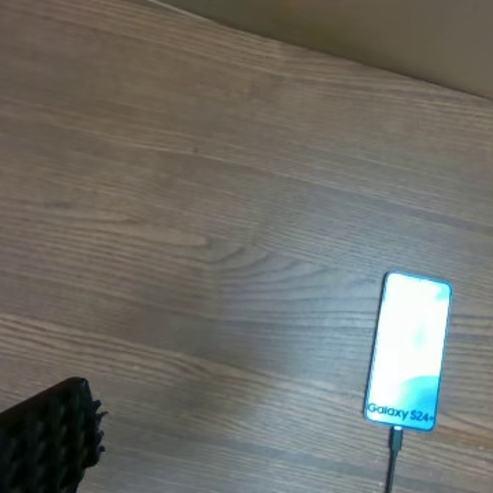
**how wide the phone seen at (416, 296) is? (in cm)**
7.6 cm

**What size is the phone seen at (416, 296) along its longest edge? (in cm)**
15.8 cm

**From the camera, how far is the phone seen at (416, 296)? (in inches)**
19.1 in

